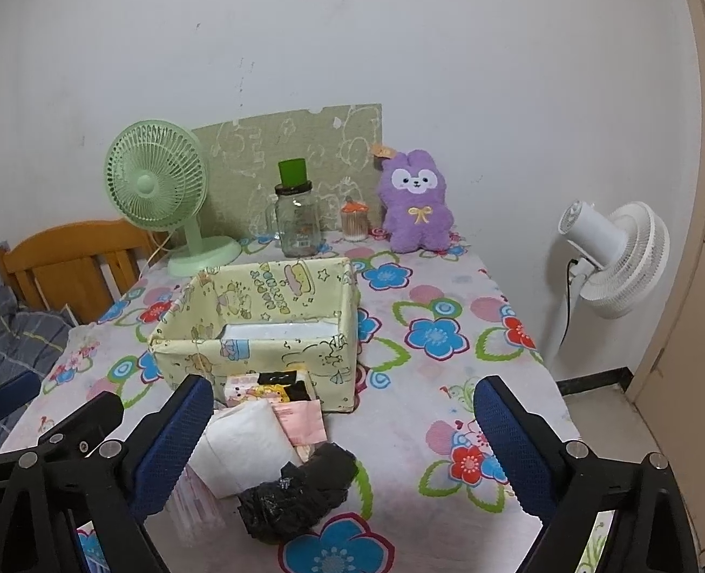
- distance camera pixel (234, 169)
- Roughly 0.698 m from the viewpoint.
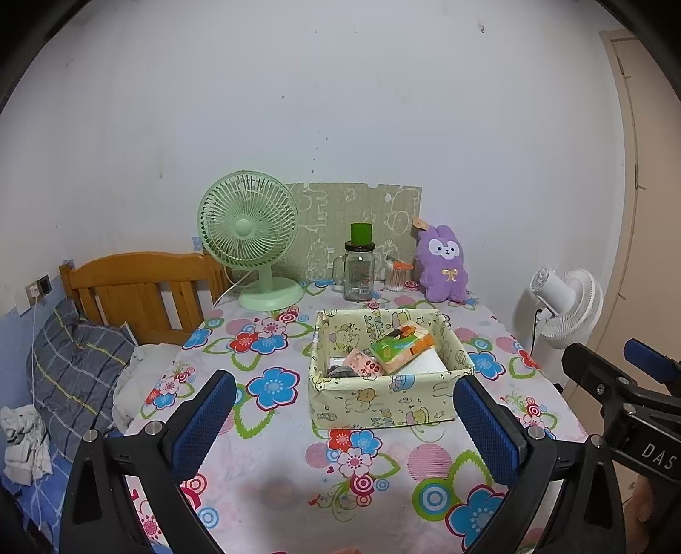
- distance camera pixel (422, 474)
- Roughly 0.247 m from the viewpoint.
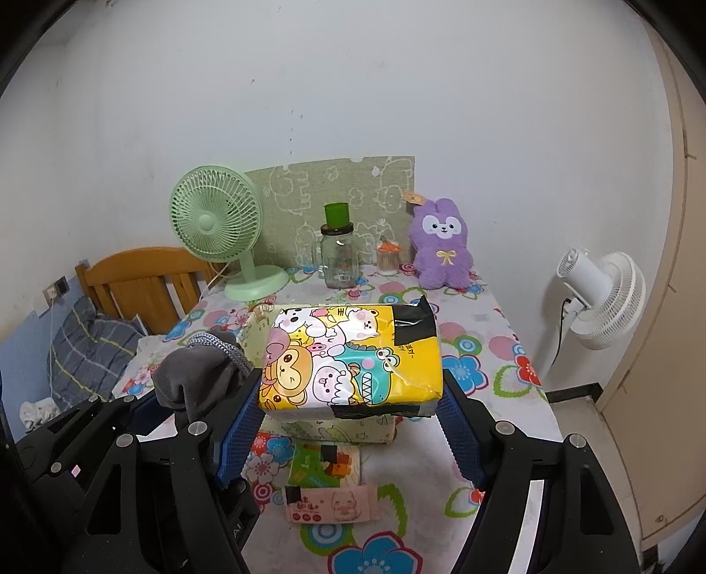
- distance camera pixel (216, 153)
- Roughly 0.599 m from the viewpoint.
